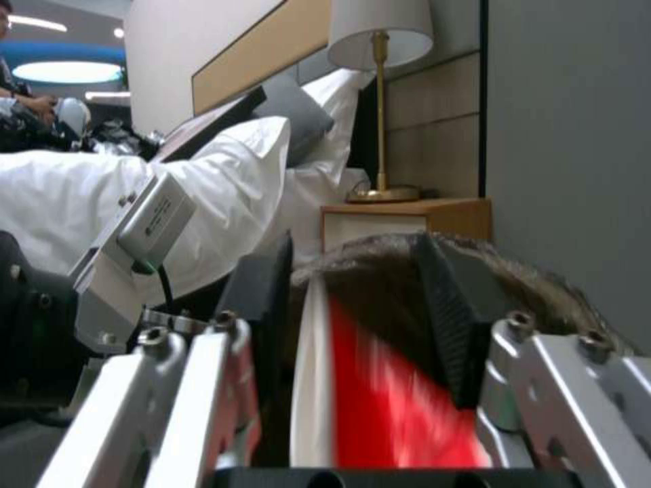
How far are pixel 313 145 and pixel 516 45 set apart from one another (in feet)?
1.914

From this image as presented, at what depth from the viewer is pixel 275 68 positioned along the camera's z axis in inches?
66.45

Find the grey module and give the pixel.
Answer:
[150, 217]

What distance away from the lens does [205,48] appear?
2256 mm

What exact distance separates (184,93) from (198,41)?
44.9 centimetres

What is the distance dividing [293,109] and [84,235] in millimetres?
595

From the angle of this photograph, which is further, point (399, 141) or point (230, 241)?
point (399, 141)

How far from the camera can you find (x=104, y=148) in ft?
3.921

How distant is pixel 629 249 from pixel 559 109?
0.924 ft

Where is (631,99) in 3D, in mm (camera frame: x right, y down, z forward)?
(642, -230, 680)

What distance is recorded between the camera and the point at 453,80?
38.53 inches

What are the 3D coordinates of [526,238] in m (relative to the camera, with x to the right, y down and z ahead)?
(0.543, -0.013, 0.880)

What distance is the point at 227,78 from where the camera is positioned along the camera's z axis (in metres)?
2.118

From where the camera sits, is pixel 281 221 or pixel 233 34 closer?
pixel 281 221

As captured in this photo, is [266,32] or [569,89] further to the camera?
[266,32]

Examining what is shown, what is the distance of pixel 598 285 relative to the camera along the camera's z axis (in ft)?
2.530

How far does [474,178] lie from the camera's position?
970 mm

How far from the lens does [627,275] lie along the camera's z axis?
2.387 feet
